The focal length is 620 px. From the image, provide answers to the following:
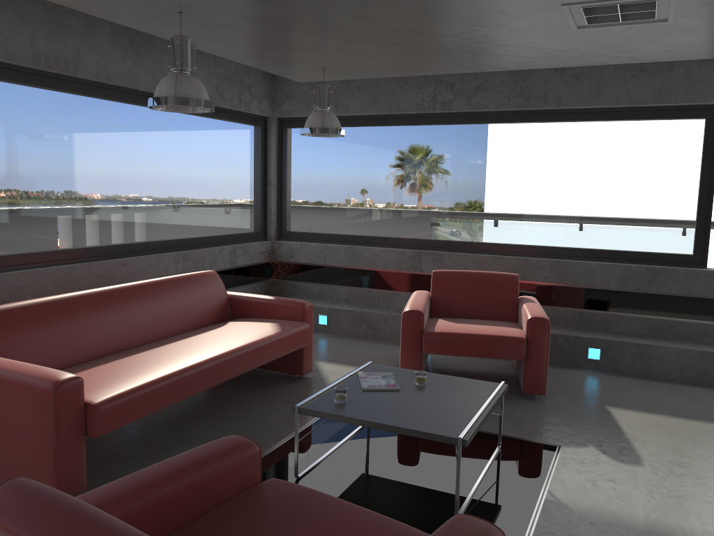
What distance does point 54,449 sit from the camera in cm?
304

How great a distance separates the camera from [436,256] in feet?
22.1

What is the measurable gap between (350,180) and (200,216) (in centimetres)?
180

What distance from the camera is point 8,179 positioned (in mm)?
4586

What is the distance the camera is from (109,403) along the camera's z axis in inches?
127

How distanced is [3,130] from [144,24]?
4.79ft

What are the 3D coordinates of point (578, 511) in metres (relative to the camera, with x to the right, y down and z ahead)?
(1.14, 1.26, 3.20)

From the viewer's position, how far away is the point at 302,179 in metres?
7.56

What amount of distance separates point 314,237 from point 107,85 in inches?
119

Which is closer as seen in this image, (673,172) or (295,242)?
(673,172)

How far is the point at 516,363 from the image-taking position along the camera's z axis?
559 centimetres

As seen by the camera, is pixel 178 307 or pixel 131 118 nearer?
pixel 178 307

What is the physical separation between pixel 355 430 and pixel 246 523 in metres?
2.16

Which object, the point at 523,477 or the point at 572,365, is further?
the point at 572,365

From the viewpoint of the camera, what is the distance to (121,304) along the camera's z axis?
4.40 meters

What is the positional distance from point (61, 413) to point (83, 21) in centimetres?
332

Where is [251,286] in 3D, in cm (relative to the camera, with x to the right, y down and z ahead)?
(-124, 22, 729)

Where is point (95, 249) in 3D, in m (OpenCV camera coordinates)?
(-2.24, -0.16, 5.29)

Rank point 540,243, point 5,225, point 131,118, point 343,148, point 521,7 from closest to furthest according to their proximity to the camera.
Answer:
1. point 521,7
2. point 5,225
3. point 131,118
4. point 540,243
5. point 343,148

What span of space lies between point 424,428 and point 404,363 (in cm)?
190

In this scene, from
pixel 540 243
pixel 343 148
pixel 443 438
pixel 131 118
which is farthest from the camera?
pixel 343 148

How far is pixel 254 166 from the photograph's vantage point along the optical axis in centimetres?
743

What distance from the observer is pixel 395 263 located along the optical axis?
22.8 feet
